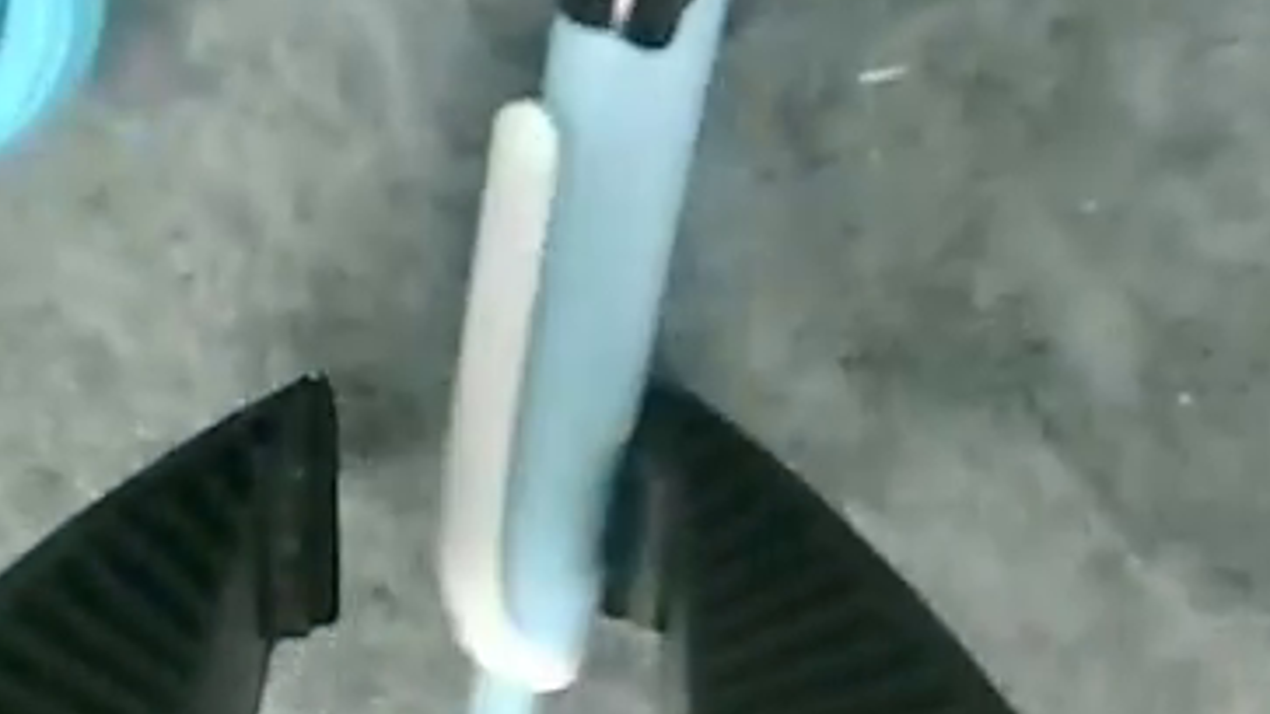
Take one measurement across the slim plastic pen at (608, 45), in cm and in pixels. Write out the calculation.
Physical size ~ 1.1 cm
Edges: (550, 33), (710, 67)
Size in pixels = sqrt((710 - 550)**2 + (67 - 33)**2) = 164 px
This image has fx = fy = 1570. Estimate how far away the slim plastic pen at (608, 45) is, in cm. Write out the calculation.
Depth = focal length * physical size / size in pixels = 1570 * 1.1 / 164 = 10.5 cm
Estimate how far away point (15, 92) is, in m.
0.104
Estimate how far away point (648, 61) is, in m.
0.108
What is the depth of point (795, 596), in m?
0.104
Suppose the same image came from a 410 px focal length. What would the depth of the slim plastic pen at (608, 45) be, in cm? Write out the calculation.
Depth = focal length * physical size / size in pixels = 410 * 1.1 / 164 = 2.8 cm
